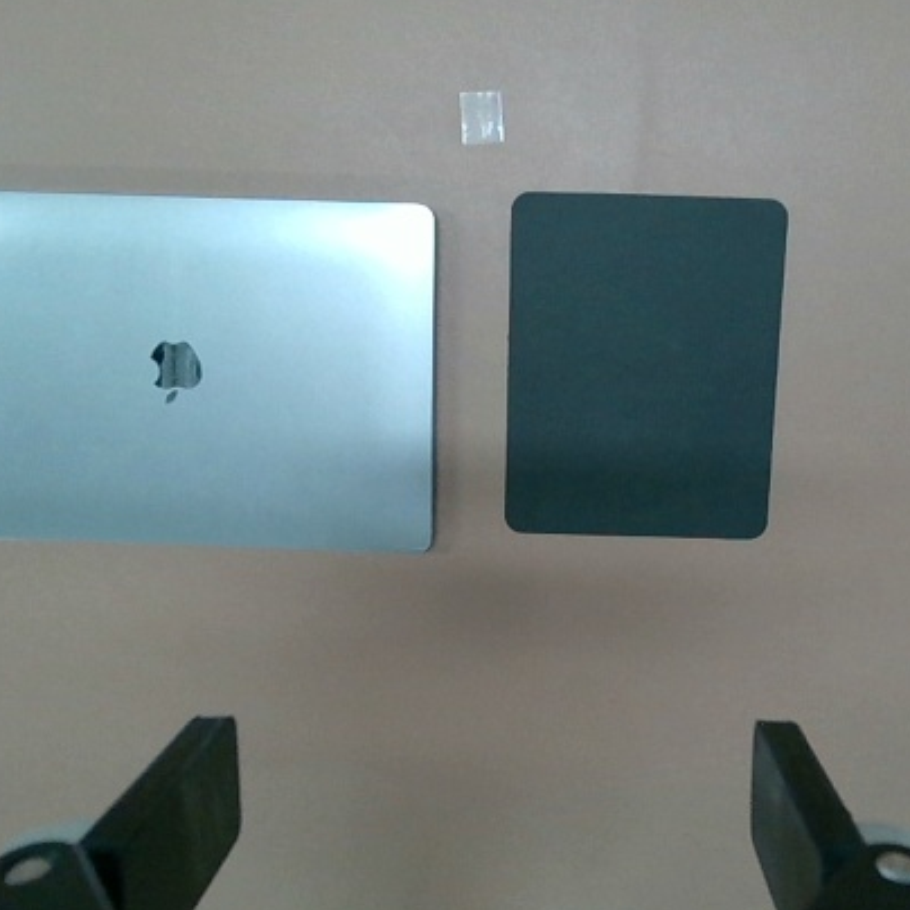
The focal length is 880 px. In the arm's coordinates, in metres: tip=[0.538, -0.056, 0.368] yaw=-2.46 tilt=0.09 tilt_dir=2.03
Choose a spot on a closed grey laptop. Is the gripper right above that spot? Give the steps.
Closed grey laptop: at (179, 368)
Going straight down, the gripper lands at: (548, 403)
Gap right in the picture ~ -0.221 m
Gap up in the picture ~ 0.027 m
Picture right, in the arm's axes = (cos(yaw), sin(yaw)) = (cos(-2.46), sin(-2.46)) = (-0.777, -0.630)
Picture up, in the arm's axes = (-sin(yaw), cos(yaw)) = (0.630, -0.777)
Move = gap right * picture right + gap up * picture up = -0.221 * (-0.777, -0.630) + 0.027 * (0.630, -0.777) = (0.189, 0.118) m
Goal = tip + move = (0.538, -0.056) + (0.189, 0.118) = (0.727, 0.062) m
Length of the move = sqrt(0.189**2 + 0.118**2) = 0.223 m
Lined up (within 0.02 m)? 0.223 >= 0.02, so no
